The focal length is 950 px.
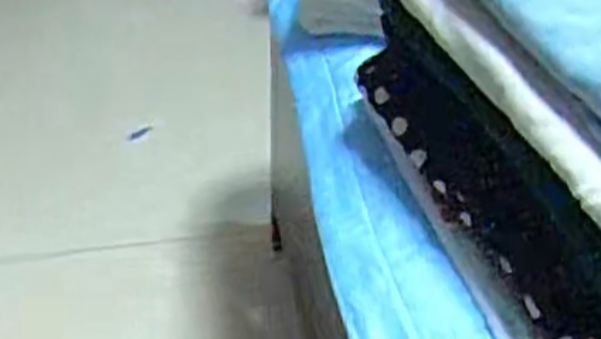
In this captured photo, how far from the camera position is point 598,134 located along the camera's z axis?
19.99 inches

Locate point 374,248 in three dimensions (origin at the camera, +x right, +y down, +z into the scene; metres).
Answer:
(0.053, 0.056, 0.677)

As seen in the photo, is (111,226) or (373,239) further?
(111,226)

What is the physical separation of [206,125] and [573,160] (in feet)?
3.955

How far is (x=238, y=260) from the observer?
4.780ft

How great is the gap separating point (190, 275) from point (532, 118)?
987 millimetres

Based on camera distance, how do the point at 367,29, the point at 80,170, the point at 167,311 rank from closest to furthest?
the point at 367,29
the point at 167,311
the point at 80,170

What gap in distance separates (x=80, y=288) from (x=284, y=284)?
303mm

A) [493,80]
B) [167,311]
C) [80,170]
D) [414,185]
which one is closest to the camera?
[493,80]

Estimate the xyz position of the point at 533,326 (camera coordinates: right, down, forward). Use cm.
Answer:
(14.0, 9.5, 57.5)

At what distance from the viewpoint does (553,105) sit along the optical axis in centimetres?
53.0

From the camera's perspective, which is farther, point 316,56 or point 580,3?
point 316,56

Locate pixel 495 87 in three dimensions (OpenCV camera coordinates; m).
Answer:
(0.116, -0.049, 0.560)

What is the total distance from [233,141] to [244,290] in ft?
0.967

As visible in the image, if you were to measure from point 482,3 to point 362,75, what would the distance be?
16.5 cm

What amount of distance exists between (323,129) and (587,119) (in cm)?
29.8

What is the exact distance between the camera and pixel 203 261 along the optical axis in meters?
1.464

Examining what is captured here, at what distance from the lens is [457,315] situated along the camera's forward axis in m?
0.611

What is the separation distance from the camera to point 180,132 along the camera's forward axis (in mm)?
1727

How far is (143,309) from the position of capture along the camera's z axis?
4.768 feet

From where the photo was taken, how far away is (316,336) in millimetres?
1516

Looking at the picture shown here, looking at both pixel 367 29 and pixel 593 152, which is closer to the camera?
pixel 593 152

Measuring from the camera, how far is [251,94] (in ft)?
5.387
